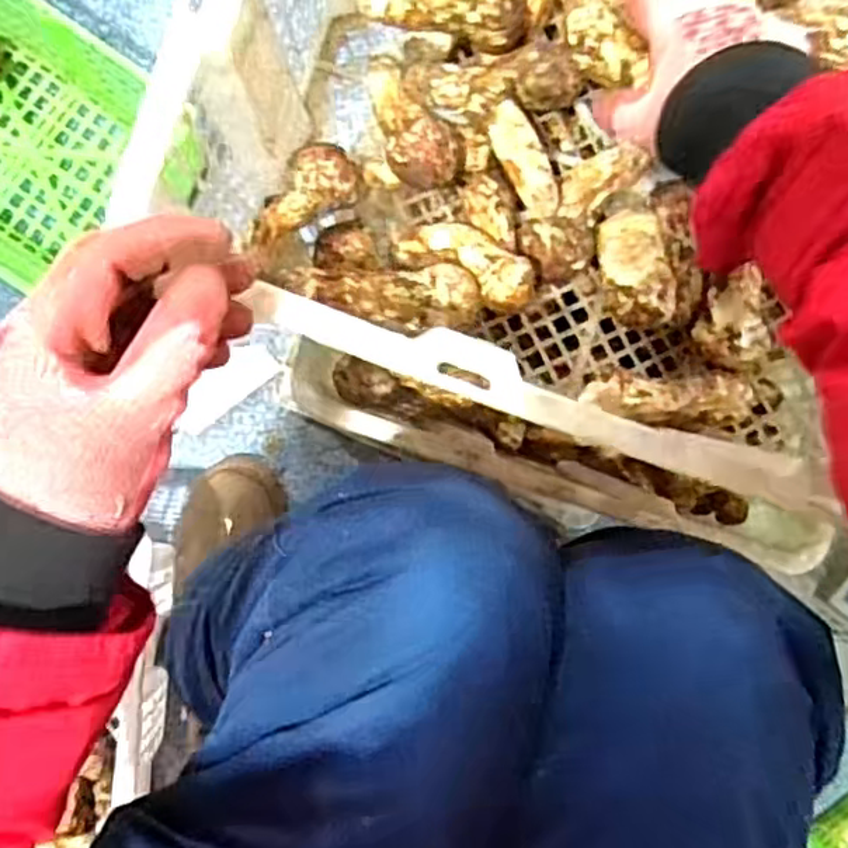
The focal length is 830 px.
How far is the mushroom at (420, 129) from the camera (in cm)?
48.0
